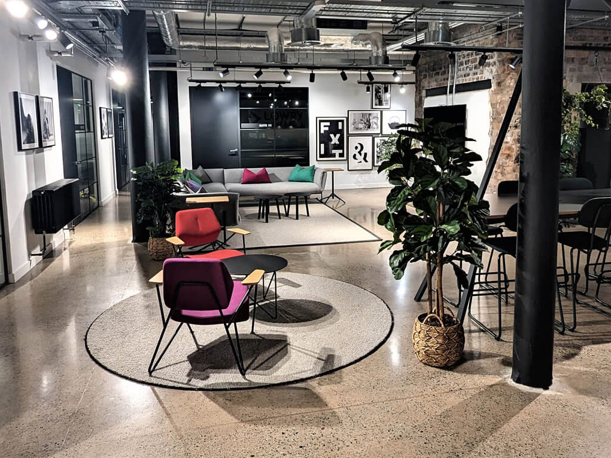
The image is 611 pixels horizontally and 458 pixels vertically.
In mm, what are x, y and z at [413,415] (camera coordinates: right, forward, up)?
(637, 2929, -1075)

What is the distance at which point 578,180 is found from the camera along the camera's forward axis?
5.69 meters

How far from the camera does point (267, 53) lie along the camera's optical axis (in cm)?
983

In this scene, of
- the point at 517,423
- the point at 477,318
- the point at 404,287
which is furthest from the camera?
the point at 404,287

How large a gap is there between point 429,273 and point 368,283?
1761 mm

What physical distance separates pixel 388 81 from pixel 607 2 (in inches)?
306

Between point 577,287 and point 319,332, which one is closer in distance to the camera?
point 319,332

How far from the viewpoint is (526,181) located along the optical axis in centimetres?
296

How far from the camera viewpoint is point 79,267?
19.8 feet

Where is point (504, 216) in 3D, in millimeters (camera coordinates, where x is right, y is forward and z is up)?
(1718, 4154, 120)

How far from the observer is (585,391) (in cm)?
312

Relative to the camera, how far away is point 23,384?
3.39 m

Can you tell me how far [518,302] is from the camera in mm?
3136

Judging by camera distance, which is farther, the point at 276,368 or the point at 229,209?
the point at 229,209

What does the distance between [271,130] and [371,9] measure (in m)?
6.12

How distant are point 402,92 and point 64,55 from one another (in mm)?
7845

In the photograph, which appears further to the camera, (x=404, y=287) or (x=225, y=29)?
(x=225, y=29)

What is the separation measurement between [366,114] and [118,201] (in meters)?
6.33

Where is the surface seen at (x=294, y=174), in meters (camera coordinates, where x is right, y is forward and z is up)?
(-0.23, 10.43, 1.19)

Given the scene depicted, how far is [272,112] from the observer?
38.8 feet

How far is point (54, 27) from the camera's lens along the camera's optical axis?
5.47 metres

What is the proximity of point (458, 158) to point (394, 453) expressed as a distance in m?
1.80

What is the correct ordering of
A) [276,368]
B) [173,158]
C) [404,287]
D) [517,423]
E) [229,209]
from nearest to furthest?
[517,423]
[276,368]
[404,287]
[229,209]
[173,158]
